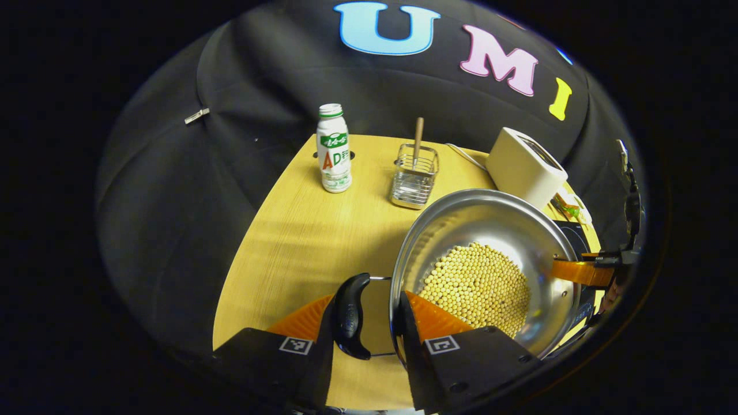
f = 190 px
Prompt: What's the z-distance of pixel (447, 163) from the camera?
Response: 0.483 metres

Prompt: What's the z-distance of pixel (439, 146) from the camera?
Response: 0.562 metres

Prompt: What's the z-distance of pixel (381, 174) from the camera?
Response: 0.438 metres

Prompt: What's the z-distance of pixel (317, 244) from the camera?
Response: 0.298 metres

Prompt: What's the z-distance of pixel (259, 126) from the camera?
Response: 0.531 metres

